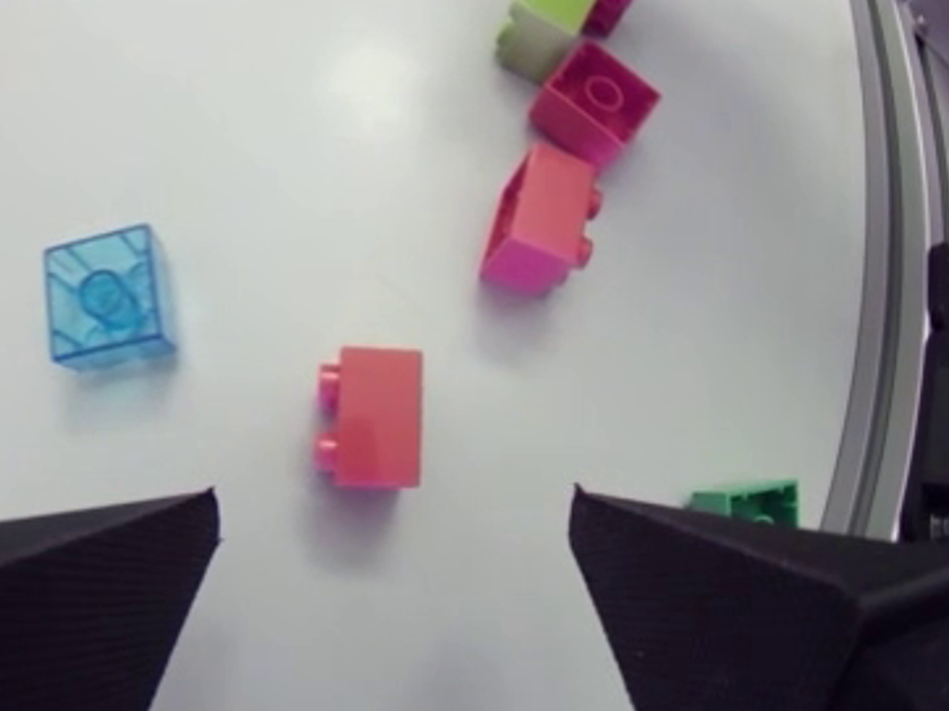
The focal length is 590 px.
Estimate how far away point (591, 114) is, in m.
0.173
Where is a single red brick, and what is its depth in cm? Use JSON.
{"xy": [373, 418], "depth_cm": 13.4}
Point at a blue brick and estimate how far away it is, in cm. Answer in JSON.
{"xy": [111, 300], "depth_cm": 14.2}
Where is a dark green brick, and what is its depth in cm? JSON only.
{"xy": [748, 502], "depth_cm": 16.0}
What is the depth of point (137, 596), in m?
0.076
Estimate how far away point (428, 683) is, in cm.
15.2
